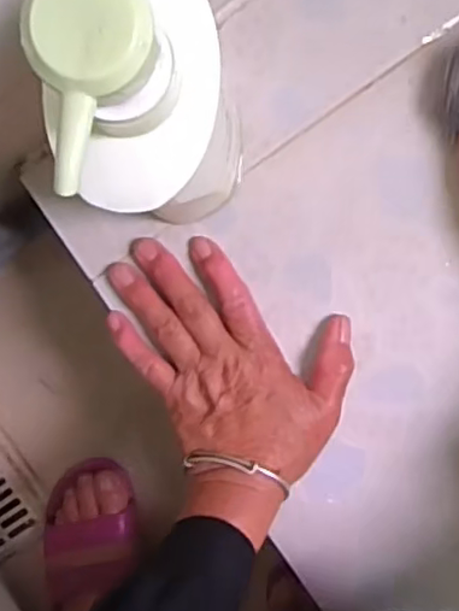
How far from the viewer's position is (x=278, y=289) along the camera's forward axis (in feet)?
1.489

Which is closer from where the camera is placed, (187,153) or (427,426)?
(187,153)

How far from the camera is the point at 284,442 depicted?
0.427 m

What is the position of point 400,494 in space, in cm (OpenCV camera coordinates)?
(11.1, 12.3, 46.4)

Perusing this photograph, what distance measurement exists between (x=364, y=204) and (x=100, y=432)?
352 millimetres

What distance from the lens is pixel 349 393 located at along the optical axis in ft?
1.508

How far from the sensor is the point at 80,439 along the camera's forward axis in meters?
0.664

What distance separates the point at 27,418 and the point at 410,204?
1.322 feet

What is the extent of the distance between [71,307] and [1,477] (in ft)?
0.572

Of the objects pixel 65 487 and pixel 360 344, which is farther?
pixel 65 487

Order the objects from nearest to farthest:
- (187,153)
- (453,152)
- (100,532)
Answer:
(187,153) < (453,152) < (100,532)

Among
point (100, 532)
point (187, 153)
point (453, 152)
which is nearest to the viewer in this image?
point (187, 153)

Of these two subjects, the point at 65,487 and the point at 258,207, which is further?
the point at 65,487

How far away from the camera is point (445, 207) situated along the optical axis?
1.449ft

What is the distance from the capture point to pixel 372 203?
0.443 m

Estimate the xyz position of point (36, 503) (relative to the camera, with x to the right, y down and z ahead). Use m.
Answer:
(-0.182, 0.187, 0.662)

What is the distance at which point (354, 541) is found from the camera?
0.466 m

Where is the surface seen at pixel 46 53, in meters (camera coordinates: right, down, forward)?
(-0.043, -0.059, 0.168)

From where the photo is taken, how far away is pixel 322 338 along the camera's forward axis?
448mm

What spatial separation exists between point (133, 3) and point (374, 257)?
1.000ft

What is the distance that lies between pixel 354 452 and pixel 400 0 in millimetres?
276

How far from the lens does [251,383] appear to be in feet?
1.401

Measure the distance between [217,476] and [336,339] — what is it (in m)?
0.110
